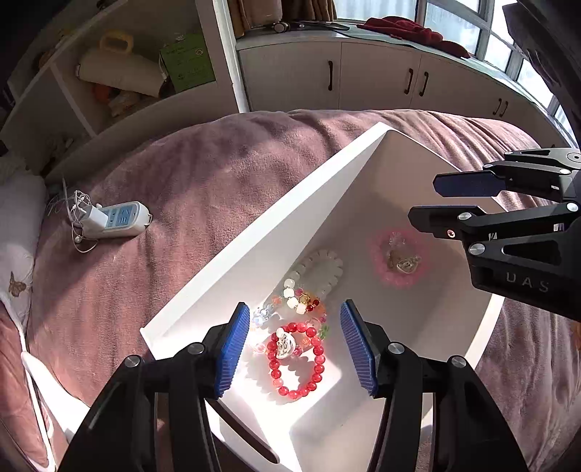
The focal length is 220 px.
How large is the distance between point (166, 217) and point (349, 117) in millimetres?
350

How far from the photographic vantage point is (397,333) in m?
0.201

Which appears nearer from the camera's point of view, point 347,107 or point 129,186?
point 129,186

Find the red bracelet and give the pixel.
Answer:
[296,363]

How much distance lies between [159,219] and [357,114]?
39.7cm

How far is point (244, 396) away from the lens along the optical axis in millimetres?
183

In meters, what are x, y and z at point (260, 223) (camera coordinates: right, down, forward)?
(-0.022, -0.019, 0.151)

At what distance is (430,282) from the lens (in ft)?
0.710

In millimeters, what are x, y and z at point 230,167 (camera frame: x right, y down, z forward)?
(-92, -124, 305)

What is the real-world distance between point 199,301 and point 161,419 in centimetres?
19.1

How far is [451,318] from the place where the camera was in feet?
0.630

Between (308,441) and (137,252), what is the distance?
32.4cm

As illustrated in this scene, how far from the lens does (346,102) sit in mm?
746

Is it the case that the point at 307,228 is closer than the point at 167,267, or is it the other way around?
the point at 307,228

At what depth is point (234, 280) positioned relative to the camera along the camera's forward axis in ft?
0.506

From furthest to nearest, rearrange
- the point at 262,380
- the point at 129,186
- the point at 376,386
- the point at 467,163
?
the point at 129,186 → the point at 467,163 → the point at 262,380 → the point at 376,386

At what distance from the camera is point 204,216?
27.2 centimetres

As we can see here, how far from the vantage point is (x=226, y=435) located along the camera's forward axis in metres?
0.097
